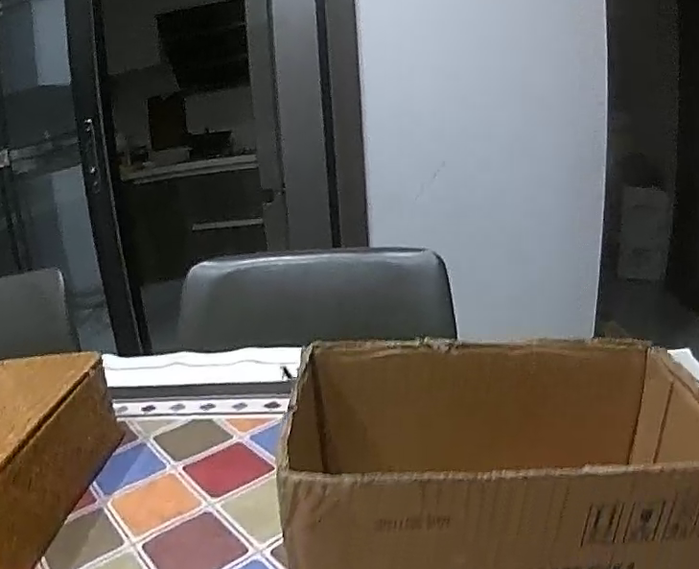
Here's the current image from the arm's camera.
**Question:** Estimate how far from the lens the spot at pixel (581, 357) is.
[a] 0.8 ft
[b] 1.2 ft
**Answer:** [b] 1.2 ft

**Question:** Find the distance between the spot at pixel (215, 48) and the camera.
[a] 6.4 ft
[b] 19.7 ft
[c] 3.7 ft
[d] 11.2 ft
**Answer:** [d] 11.2 ft

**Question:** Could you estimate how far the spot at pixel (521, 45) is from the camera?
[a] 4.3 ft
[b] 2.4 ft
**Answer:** [a] 4.3 ft

